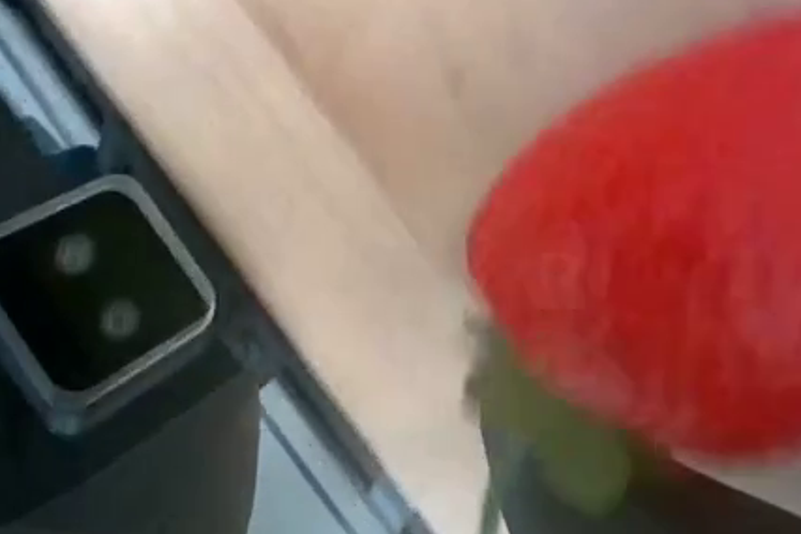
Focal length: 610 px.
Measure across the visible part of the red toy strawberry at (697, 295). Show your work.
Physical span ≈ 4.2 cm
Edges: (697, 44), (697, 459)
Span in pixels = 459 - 44 = 415 px
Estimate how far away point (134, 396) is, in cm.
13.9
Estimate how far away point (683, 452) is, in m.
0.062
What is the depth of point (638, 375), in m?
0.058
